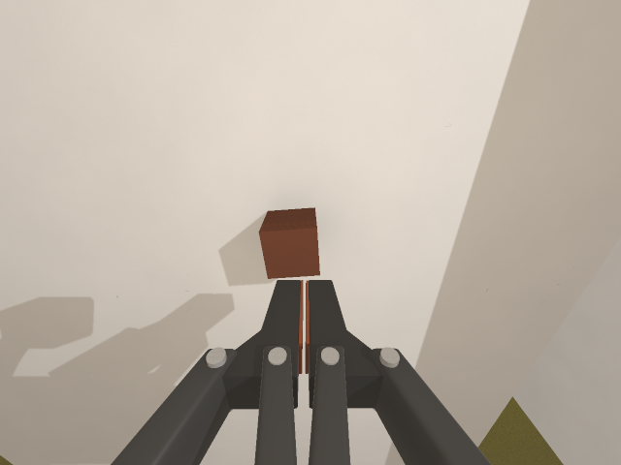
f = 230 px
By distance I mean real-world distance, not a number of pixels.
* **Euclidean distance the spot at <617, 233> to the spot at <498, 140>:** 0.110 meters.
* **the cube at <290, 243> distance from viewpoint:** 0.109 meters.
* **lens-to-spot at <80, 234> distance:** 0.135 meters.
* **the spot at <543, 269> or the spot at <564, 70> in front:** The spot at <564, 70>.
